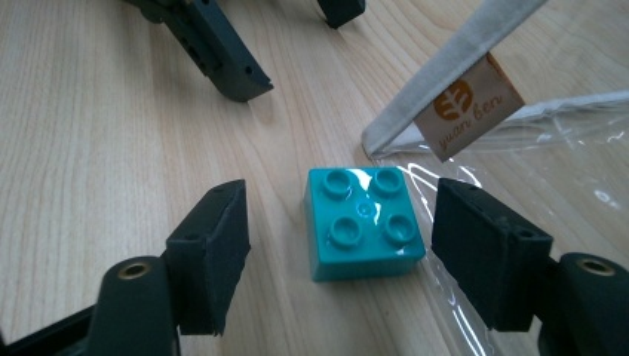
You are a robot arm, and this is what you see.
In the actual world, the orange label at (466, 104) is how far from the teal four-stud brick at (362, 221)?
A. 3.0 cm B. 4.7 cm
B.
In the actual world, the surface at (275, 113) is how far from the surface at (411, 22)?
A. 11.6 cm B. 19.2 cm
A.
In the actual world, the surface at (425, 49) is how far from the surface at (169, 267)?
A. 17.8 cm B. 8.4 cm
A.
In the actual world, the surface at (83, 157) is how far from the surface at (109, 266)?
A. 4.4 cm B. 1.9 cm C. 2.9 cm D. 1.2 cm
A.
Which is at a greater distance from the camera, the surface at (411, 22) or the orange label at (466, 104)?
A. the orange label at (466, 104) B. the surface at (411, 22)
B.
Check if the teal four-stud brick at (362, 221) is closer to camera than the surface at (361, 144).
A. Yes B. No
A.
